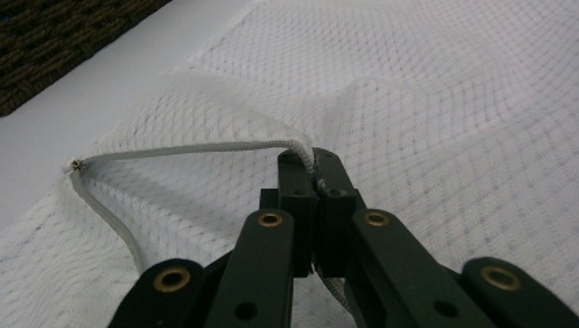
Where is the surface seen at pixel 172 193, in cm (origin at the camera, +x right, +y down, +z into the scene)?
(-6.1, 1.5, 15.7)

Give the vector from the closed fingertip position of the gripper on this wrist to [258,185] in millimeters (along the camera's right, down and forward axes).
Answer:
(-24, 2, 38)

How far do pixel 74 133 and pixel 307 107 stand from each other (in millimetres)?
160

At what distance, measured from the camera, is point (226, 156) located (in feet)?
0.537

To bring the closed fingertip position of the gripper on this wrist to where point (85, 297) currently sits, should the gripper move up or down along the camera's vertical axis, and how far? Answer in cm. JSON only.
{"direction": "down", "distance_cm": 4.3}

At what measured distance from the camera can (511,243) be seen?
0.121m

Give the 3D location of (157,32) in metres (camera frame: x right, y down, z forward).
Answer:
(-0.120, -0.122, 0.270)

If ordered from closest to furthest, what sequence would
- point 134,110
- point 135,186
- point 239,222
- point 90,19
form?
point 239,222 → point 135,186 → point 134,110 → point 90,19

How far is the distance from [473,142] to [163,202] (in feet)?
0.539

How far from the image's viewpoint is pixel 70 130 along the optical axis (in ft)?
0.669

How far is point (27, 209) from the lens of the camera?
166 mm

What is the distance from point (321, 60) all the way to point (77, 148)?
0.176 m

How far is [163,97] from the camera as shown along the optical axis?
19.9cm

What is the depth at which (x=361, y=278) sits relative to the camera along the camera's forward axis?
0.073 metres

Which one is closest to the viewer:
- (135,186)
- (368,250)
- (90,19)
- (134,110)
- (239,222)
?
(368,250)

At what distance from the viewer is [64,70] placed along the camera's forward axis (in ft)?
0.793

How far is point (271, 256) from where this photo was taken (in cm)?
6.2

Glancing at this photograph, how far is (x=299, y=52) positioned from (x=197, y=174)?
12.2 centimetres

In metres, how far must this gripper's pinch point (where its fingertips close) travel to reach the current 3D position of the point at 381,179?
0.050

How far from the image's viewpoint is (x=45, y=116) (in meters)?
0.217

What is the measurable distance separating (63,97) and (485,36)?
0.316 meters

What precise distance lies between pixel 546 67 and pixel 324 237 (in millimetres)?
194

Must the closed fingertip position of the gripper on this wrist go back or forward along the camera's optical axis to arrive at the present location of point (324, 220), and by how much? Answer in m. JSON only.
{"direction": "back", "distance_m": 0.031}

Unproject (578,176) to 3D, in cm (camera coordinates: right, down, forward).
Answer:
(12.9, 0.5, 13.1)

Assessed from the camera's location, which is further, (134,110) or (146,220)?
(134,110)

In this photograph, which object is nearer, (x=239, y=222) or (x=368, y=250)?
(x=368, y=250)

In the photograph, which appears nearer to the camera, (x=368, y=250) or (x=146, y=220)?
(x=368, y=250)
